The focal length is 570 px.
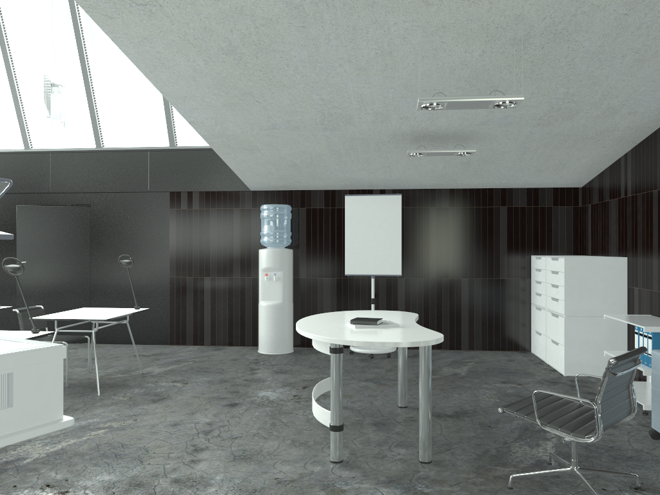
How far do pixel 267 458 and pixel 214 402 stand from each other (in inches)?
53.0

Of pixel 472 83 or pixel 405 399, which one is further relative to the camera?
pixel 405 399

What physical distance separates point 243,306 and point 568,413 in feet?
15.9

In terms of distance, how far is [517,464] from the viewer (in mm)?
3347

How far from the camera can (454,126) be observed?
495cm

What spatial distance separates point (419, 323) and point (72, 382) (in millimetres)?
3916

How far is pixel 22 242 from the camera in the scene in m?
7.33

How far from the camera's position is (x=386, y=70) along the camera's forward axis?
3956 millimetres

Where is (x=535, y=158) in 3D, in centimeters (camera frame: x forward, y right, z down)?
(580, 209, -90)

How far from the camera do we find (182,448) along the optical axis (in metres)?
3.61

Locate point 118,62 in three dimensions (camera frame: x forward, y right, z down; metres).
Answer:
(7.11, -2.64, -2.31)

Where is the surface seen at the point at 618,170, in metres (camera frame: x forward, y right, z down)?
(5.76, 2.91, -0.78)

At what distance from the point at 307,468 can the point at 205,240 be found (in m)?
4.47

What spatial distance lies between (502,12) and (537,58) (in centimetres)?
64

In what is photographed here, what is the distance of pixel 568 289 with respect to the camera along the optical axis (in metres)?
5.57

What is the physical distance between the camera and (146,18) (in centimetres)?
336

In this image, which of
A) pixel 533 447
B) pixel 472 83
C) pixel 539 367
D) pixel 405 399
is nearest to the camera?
pixel 533 447

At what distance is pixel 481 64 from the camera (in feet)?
12.6

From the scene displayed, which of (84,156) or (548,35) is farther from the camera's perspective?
(84,156)

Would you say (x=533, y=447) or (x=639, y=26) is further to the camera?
(x=533, y=447)

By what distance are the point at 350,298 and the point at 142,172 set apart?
3.15 meters

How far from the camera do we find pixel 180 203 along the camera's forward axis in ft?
24.1

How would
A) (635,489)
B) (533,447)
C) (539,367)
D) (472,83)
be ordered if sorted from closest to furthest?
(635,489), (533,447), (472,83), (539,367)
